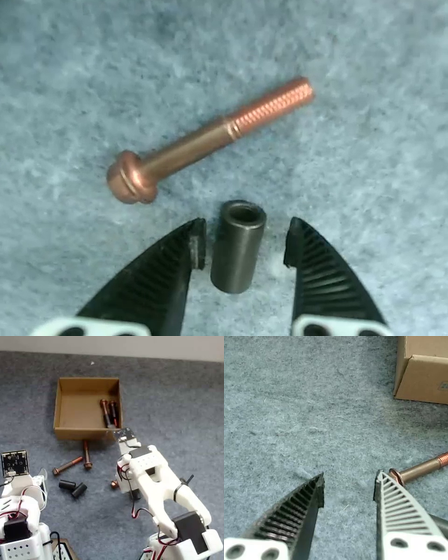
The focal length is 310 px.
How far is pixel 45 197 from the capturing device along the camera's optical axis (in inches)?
4.90

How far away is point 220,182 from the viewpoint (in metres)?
0.121

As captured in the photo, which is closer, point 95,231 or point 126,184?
point 126,184

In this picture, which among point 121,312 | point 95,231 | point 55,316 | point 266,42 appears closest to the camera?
point 121,312

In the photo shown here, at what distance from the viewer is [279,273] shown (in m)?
0.140

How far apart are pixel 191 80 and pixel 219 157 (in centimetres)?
2.9

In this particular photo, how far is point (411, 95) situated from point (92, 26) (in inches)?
4.12

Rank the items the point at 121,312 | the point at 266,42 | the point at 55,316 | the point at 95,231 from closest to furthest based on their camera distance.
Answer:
the point at 121,312 → the point at 266,42 → the point at 95,231 → the point at 55,316

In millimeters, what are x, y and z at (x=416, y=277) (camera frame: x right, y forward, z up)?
(82, 141, -49)

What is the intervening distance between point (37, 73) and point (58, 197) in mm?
48

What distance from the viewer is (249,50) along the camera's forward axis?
0.327 ft

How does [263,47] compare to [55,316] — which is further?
[55,316]

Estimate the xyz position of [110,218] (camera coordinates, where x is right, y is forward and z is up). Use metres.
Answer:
(-0.050, 0.129, -0.021)

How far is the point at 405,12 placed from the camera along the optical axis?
9.4 cm

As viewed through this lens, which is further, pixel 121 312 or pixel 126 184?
pixel 126 184

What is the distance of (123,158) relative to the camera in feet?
0.352

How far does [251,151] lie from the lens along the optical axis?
0.115m

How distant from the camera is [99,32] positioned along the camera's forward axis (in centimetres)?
9.8

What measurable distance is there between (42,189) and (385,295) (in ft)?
0.508

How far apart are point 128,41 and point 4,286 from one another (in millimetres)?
130

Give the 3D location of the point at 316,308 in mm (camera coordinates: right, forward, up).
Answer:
(21, 80, -36)

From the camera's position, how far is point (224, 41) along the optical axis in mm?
99

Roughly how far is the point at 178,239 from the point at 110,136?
44 mm
